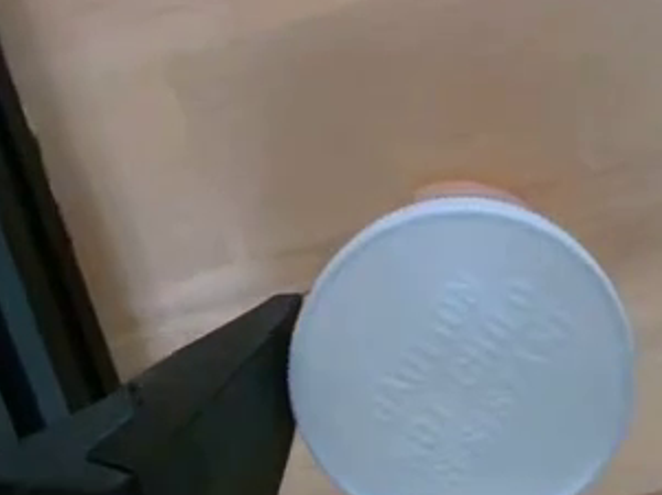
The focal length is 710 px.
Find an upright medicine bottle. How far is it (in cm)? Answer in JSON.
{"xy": [460, 366], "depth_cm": 9.0}
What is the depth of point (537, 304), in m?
0.090
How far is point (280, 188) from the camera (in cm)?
16.6
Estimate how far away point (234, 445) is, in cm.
7.6
